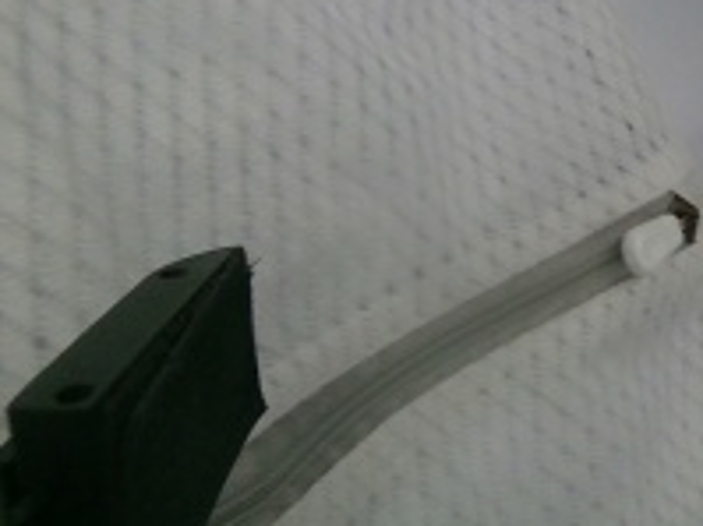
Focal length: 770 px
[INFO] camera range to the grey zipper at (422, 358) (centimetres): 15
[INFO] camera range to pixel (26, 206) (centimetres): 13
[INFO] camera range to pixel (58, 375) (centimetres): 7
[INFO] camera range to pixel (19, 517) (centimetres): 7
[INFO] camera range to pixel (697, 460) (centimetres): 19
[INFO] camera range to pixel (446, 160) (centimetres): 17
